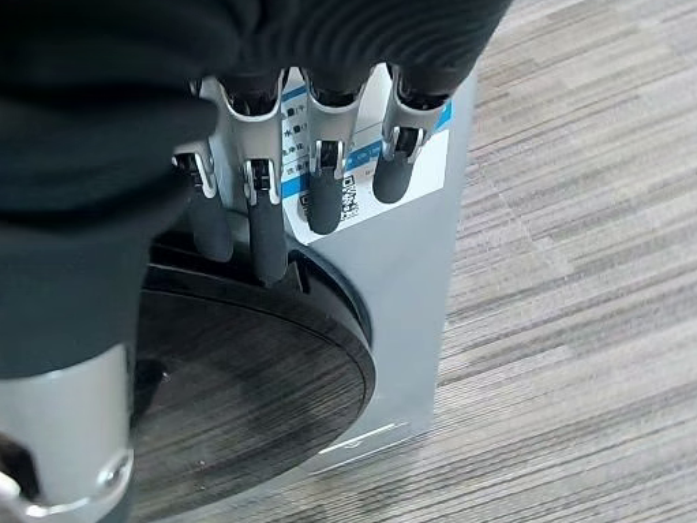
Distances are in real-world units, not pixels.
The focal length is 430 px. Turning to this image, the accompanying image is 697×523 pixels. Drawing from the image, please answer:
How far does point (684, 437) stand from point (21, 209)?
0.681 metres

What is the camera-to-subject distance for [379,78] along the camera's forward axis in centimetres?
13.9

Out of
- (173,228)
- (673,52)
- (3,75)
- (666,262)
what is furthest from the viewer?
(673,52)

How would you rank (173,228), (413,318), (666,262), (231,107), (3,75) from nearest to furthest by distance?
1. (3,75)
2. (231,107)
3. (173,228)
4. (413,318)
5. (666,262)

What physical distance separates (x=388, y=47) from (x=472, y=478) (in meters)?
0.568

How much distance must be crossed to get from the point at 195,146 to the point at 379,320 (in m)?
0.176

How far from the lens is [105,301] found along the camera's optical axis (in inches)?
2.33

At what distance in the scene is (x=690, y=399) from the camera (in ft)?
1.830

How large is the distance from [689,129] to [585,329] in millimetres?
410

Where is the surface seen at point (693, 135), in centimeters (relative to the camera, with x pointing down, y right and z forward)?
(-19.6, 54.1, 77.2)

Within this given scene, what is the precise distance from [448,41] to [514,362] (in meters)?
0.594

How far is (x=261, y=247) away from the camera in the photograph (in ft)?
0.492

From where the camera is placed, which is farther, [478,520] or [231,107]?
[478,520]

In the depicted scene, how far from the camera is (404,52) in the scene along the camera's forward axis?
0.077 m

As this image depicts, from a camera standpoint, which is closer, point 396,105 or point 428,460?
point 396,105

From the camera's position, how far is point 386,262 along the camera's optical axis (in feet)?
0.710

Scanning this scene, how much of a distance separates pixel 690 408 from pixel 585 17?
78.5 cm

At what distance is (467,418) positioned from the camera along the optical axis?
572 millimetres

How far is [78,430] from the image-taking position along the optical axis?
66mm

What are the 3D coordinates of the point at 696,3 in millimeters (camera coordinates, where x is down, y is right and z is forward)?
(-493, 663, 943)

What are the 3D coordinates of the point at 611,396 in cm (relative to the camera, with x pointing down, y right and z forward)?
(16.9, 32.3, 56.9)

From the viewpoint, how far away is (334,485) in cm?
54.5
